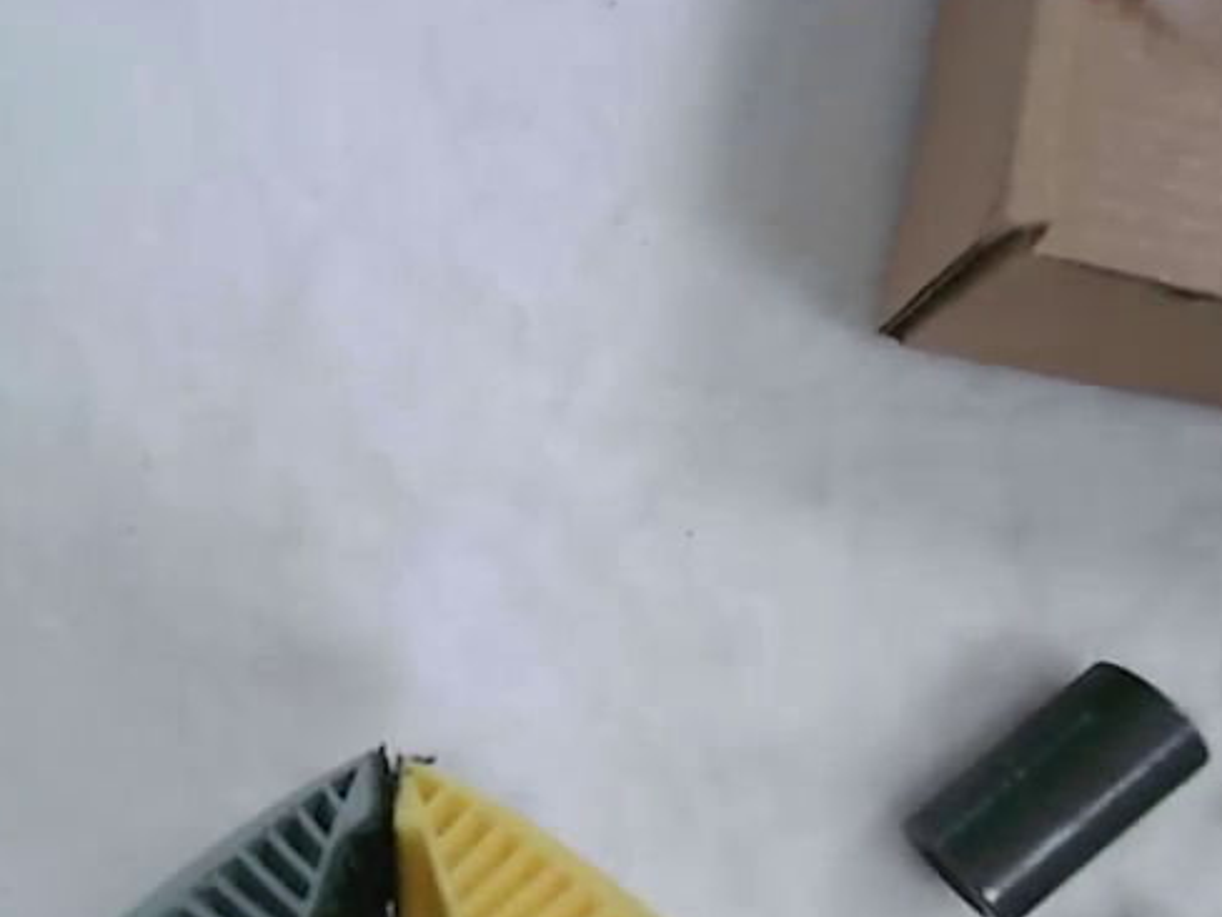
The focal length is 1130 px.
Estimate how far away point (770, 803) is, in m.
0.157
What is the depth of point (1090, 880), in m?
0.154
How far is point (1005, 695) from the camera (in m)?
0.156
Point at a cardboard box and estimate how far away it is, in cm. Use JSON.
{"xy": [1060, 261], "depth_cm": 11.7}
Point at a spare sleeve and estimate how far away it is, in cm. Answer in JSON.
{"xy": [1055, 792], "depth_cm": 14.0}
